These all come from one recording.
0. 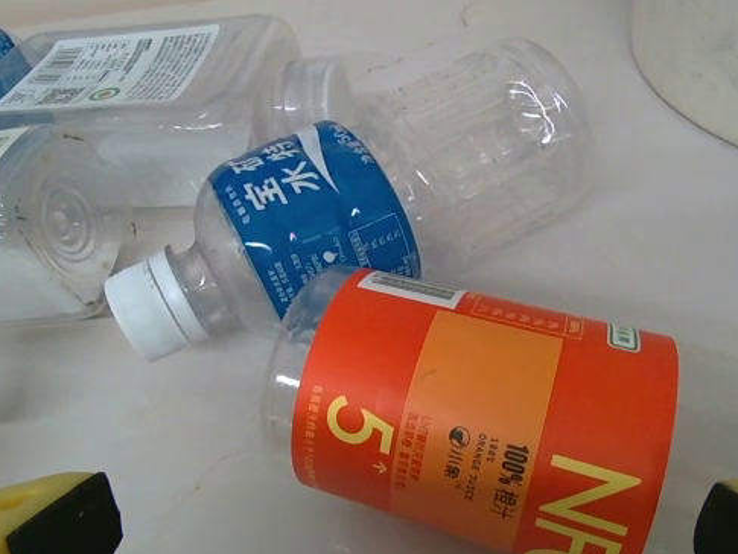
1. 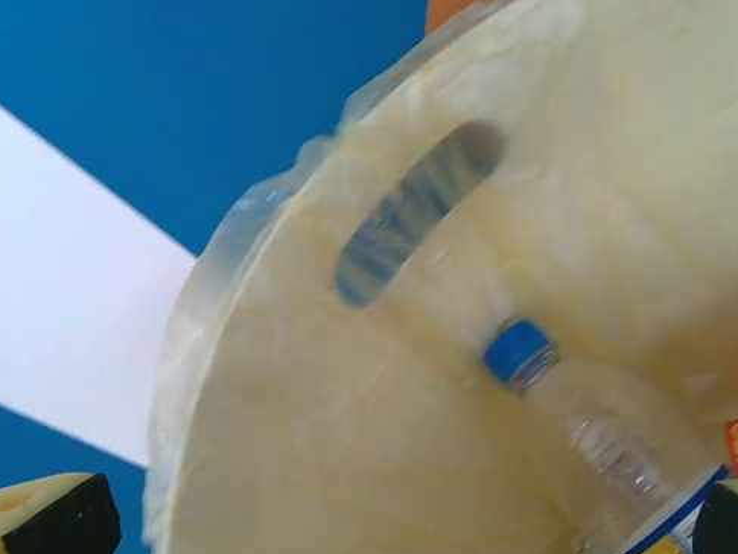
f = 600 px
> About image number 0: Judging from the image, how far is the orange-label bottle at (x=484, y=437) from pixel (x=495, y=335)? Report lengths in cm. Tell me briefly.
Somewhere around 2.2 centimetres.
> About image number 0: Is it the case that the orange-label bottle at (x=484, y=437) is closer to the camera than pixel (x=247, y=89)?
Yes
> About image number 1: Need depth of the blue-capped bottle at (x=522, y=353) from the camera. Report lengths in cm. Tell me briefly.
23.1 centimetres.
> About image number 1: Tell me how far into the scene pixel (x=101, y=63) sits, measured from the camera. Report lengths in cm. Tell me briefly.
24.5 centimetres or so.
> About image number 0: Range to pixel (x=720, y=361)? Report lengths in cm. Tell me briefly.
Roughly 17.6 centimetres from the viewpoint.
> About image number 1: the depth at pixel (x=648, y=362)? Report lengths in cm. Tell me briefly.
26.3 centimetres or so.
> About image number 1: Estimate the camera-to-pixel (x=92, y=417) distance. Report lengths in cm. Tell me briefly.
Roughly 32.8 centimetres from the viewpoint.
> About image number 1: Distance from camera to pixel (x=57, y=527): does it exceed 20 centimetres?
No
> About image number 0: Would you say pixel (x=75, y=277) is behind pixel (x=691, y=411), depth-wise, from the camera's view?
Yes
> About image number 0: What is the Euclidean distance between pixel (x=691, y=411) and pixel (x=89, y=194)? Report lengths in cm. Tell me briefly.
21.4 centimetres or so.
